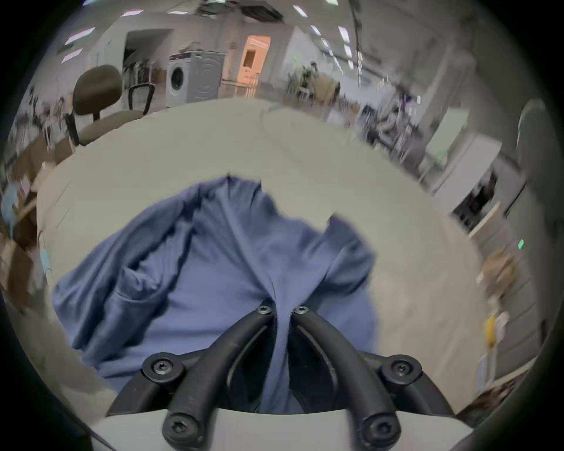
- Need the farther of the spot at (385,120) and the spot at (409,309) from the camera.
= spot at (385,120)
- how far between the spot at (289,177) and the spot at (409,309)
Measure in cm.
= 32.3
- Work out whether the spot at (239,162) or the spot at (342,232) is the more distant one.
= spot at (239,162)
